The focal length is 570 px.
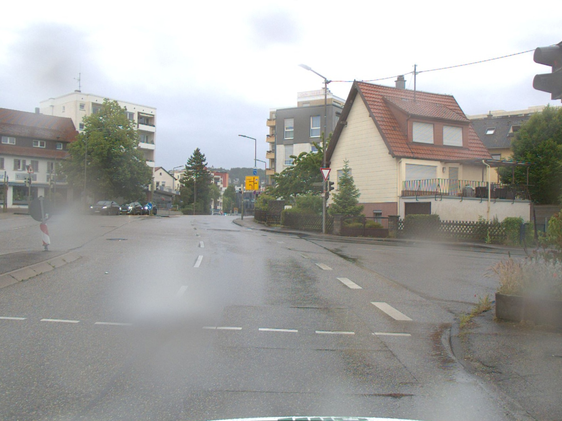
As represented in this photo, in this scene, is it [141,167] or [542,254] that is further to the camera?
[141,167]

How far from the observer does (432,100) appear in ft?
125

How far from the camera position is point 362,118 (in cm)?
3575

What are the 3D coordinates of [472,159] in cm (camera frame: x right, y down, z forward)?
(1086, -274, 3196)

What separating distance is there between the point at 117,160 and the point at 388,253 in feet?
189

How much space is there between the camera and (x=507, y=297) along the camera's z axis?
23.7ft

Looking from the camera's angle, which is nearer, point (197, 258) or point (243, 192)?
point (197, 258)

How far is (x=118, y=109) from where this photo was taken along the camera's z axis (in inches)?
2900

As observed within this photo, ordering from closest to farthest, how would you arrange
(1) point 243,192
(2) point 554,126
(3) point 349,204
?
1. (3) point 349,204
2. (2) point 554,126
3. (1) point 243,192

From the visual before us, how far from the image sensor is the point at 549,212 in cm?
4050

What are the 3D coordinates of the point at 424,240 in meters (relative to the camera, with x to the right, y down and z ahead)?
(6.72, 1.33, 26.50)

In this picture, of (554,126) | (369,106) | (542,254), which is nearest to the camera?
(542,254)

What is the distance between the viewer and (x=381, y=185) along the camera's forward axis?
33980 mm

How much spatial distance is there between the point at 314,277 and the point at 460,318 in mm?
4750

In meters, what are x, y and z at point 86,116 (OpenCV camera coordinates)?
(-25.20, -11.58, 73.87)

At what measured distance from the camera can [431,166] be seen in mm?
33643

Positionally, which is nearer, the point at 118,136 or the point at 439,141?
the point at 439,141

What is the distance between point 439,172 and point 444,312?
26518 millimetres

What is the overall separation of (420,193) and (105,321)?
2790 cm

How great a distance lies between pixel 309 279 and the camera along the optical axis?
11874mm

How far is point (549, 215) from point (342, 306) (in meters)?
36.5

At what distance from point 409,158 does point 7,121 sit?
6196 cm

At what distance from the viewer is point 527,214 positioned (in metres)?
33.1
